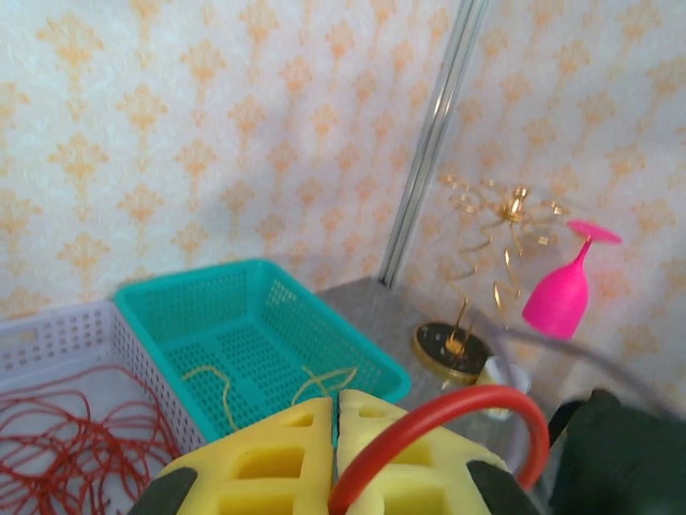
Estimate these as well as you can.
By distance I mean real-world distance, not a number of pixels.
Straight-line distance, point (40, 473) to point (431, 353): 57.2 cm.
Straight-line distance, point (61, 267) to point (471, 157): 71.1 cm.
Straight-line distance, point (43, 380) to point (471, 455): 62.6 cm.
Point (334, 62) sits 64.7 cm from the camera.
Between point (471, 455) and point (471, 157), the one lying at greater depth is point (471, 157).
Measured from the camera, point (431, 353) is 74.8 cm away.
